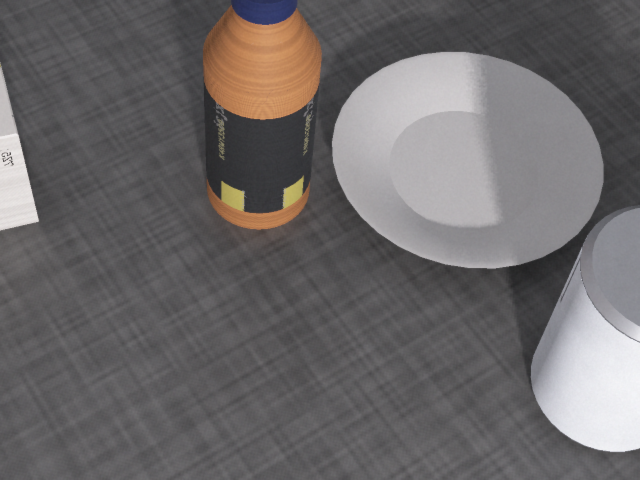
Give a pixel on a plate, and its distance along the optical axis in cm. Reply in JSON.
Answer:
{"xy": [467, 160], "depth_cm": 66.4}

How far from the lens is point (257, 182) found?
1.964 ft

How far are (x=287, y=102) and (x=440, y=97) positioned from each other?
0.16 m

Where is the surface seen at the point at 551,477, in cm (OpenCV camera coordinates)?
(11.1, 11.3, 56.5)

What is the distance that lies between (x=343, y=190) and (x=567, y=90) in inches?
6.52

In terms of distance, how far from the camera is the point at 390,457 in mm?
566

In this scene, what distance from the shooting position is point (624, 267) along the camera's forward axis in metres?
0.50

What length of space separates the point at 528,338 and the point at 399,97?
16.1 cm

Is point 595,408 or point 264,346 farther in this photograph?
point 264,346

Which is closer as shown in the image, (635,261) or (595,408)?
(635,261)

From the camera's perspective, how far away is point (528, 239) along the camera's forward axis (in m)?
0.62

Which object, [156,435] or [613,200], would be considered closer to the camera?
[156,435]

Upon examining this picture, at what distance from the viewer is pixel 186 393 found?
0.58 m

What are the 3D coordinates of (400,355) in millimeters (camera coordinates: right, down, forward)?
(41, 58, 597)

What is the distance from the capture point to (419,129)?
674 mm

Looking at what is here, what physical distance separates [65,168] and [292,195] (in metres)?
0.13

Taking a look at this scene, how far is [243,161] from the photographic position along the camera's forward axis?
58.6 cm

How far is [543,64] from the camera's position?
0.71 metres
